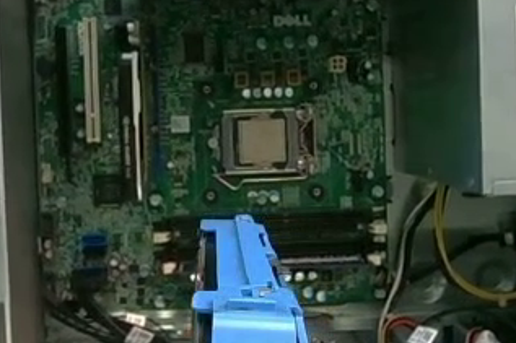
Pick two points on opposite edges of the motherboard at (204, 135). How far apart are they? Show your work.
Actual size ≈ 24.2 cm
Edges: (38, 139), (383, 132)
Size in pixels = √((383 − 38)² + (139 − 132)²) = 345 px
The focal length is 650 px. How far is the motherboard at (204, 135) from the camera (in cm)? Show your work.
Depth = focal length × actual size ÷ size in pixels = 650 × 24.2 ÷ 345 = 45.6 cm
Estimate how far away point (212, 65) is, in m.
0.450
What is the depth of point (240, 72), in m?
0.446
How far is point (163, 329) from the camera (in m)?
0.436
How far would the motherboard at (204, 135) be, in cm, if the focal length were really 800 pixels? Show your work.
Depth = focal length × actual size ÷ size in pixels = 800 × 24.2 ÷ 345 = 56.1 cm
